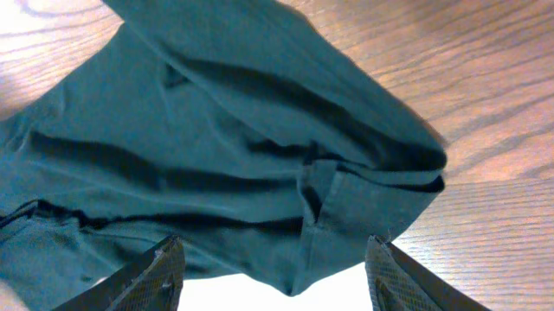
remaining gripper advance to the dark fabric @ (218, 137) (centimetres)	16.9
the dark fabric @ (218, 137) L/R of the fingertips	left
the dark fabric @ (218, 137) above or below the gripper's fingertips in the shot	above
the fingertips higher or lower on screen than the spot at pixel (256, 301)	higher
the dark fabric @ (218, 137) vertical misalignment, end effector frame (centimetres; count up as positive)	-2.2
